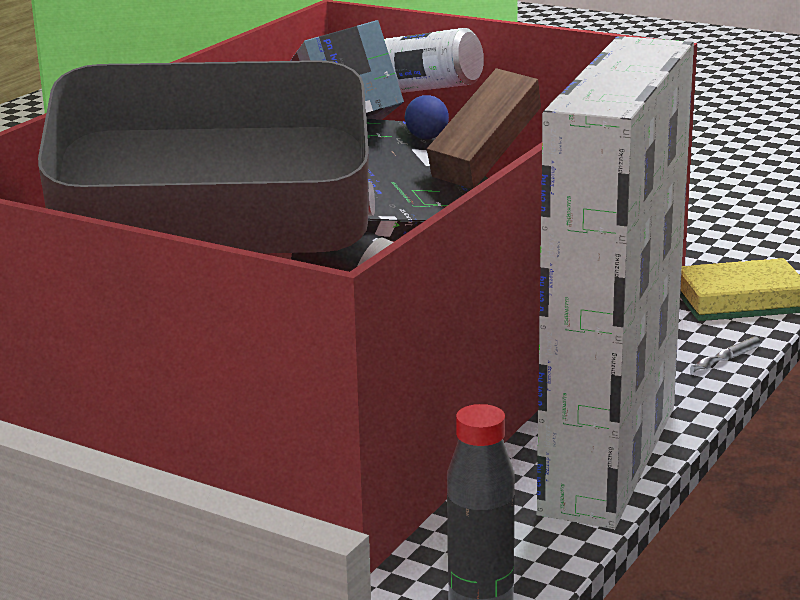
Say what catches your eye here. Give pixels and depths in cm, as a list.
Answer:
- bin [212, 145]: 128.5 cm

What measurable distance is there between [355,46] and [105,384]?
421mm

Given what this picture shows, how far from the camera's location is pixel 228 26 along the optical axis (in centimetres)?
172.8

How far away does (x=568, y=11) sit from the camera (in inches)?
96.65

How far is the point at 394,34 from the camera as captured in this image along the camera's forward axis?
5.254ft

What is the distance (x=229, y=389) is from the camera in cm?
106.8

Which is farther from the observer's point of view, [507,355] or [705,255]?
[705,255]

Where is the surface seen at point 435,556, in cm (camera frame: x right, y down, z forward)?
(2.4, 17.5, 109.4)

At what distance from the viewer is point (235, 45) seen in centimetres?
150.2

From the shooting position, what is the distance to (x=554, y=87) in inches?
60.36

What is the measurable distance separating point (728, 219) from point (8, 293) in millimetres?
805

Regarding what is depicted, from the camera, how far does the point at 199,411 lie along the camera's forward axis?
109.0cm

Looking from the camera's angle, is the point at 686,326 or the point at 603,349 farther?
the point at 686,326

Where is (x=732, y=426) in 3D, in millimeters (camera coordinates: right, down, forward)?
(266, 101, 1277)

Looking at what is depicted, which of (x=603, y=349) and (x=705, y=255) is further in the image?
(x=705, y=255)

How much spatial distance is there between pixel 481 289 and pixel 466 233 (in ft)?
0.184

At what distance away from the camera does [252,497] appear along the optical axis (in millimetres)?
1095

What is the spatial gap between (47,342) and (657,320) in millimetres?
440
